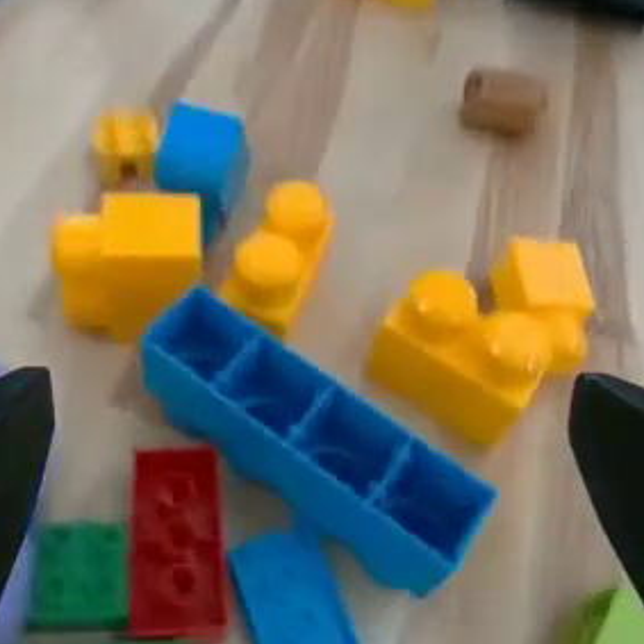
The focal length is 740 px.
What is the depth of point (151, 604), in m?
0.242
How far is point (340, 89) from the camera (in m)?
0.447
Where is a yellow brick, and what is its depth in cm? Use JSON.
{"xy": [278, 256], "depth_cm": 29.6}
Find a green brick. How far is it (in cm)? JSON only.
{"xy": [80, 579], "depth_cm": 24.7}
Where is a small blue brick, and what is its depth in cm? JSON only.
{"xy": [299, 620], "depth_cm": 25.2}
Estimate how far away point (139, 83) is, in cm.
43.4
